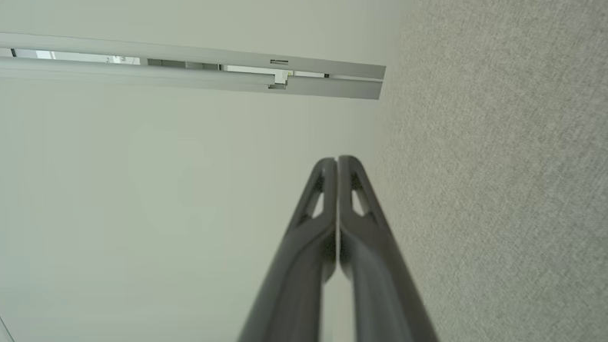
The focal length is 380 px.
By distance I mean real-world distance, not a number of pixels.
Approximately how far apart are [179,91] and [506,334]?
71.9 centimetres

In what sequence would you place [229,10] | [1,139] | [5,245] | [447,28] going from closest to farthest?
[447,28], [229,10], [1,139], [5,245]

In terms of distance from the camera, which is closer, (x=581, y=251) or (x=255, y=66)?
(x=581, y=251)

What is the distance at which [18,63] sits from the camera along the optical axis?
2.350 ft

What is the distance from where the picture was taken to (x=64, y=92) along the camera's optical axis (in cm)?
76.2

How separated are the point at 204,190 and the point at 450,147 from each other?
2.476 feet

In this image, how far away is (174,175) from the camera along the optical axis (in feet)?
2.939

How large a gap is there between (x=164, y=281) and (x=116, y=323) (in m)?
0.257

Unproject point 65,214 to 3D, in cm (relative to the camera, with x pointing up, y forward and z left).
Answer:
(-10.3, 94.7, 57.6)

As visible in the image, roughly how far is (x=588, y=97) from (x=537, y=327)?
111 mm

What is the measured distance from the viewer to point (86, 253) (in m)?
1.028

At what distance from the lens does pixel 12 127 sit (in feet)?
2.625

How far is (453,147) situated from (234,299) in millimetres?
1051

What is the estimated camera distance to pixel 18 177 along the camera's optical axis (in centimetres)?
87.6

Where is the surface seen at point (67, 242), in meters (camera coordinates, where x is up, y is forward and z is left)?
(-0.180, 1.001, 0.602)

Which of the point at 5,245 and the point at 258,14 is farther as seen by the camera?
the point at 5,245

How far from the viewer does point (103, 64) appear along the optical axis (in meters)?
0.728

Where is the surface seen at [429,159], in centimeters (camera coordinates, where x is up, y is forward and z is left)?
(0.9, 29.3, -9.7)

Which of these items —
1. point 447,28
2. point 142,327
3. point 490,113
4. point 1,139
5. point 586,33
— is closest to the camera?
point 586,33

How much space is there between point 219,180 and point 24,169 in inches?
16.75

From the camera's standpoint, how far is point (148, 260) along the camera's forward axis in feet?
3.467

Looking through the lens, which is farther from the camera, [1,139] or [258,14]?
[1,139]

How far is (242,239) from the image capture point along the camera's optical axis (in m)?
1.034
